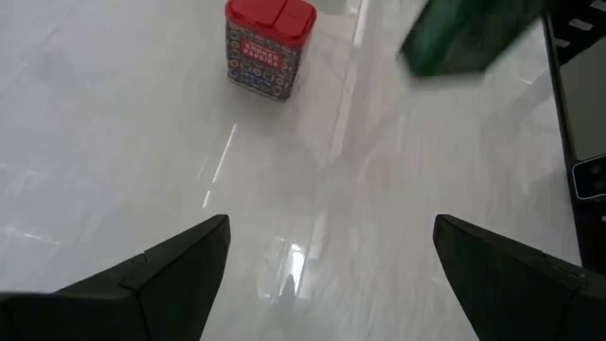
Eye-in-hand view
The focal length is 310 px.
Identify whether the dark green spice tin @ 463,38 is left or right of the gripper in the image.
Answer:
right
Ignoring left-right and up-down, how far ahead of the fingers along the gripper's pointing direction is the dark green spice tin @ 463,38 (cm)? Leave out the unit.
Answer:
6.2
